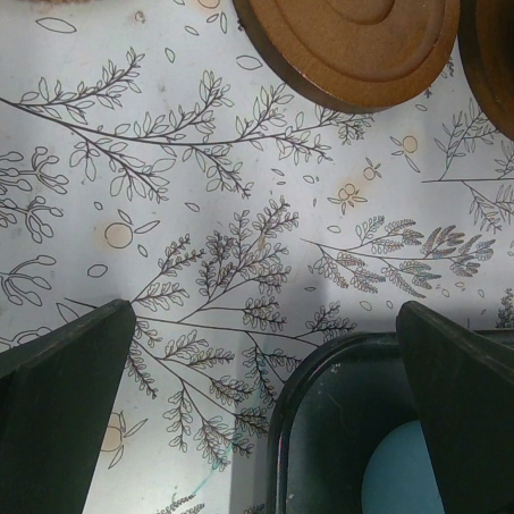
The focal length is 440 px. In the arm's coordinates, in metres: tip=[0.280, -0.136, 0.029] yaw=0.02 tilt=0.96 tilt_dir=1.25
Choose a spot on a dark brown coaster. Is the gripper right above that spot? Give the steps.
Dark brown coaster: at (359, 44)
Going straight down, the gripper lands at: (240, 304)
Error right in the picture: about 0.046 m
Error up in the picture: about 0.105 m
Picture right, in the arm's axes = (cos(yaw), sin(yaw)) = (cos(0.02), sin(0.02)) = (1.000, 0.020)
Picture up, in the arm's axes = (-sin(yaw), cos(yaw)) = (-0.020, 1.000)
Move = error right * picture right + error up * picture up = 0.046 * (1.000, 0.020) + 0.105 * (-0.020, 1.000) = (0.044, 0.106) m
Target = tip + move = (0.280, -0.136) + (0.044, 0.106) = (0.324, -0.030) m
Length of the move = sqrt(0.044^2 + 0.106^2) = 0.115 m
Lined up (within 0.02 m)? 0.115 >= 0.02, so no
